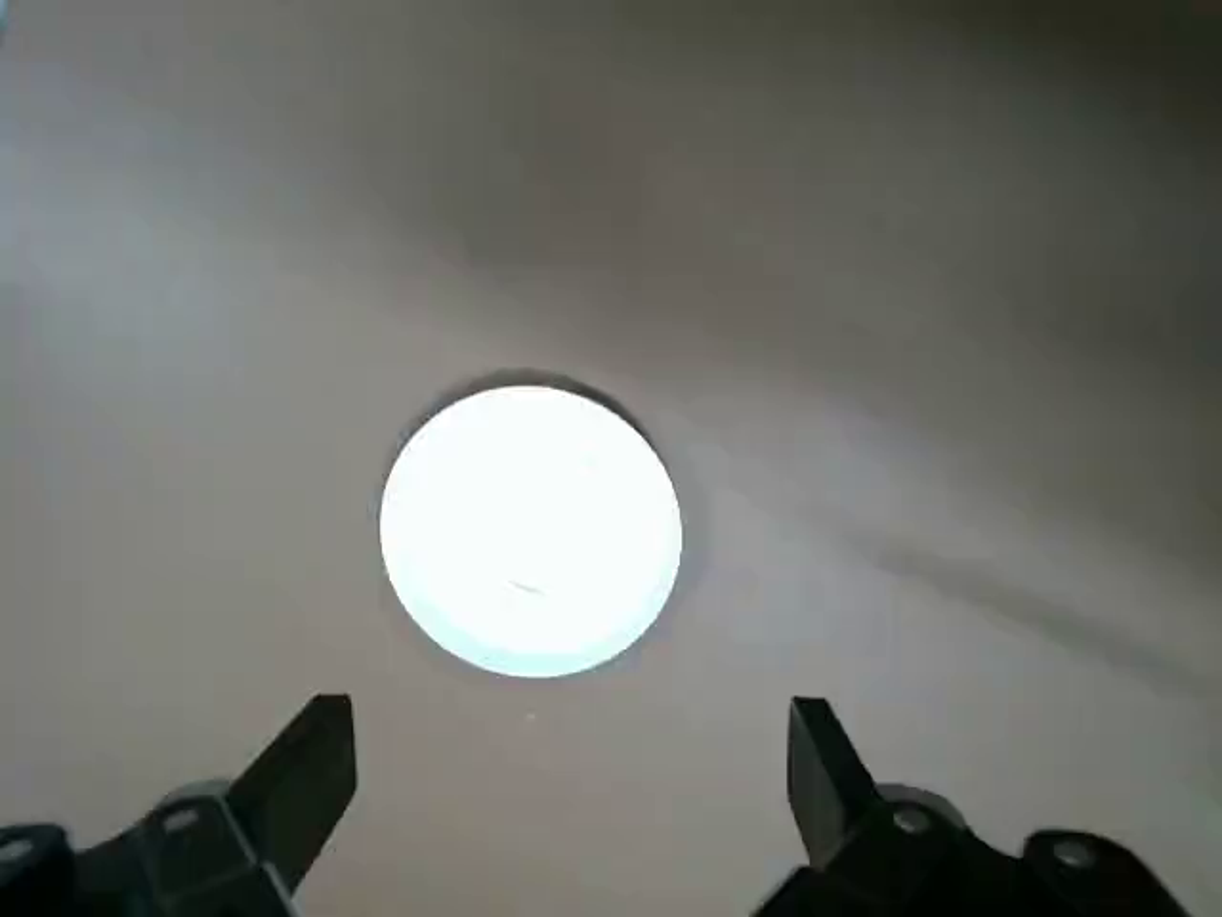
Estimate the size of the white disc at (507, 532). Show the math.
True span ≈ 18.6 cm
Endpoints: (380, 532), (680, 532)
Span in pixels = 680 − 380 = 300 px
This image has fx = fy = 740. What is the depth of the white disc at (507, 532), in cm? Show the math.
Depth = focal length × true span / span in pixels = 740 × 18.6 / 300 = 45.9 cm
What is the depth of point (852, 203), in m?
0.424
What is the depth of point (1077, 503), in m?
0.453
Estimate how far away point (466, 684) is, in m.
0.494
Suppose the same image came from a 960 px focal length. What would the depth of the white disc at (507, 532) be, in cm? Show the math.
Depth = focal length × true span / span in pixels = 960 × 18.6 / 300 = 59.5 cm
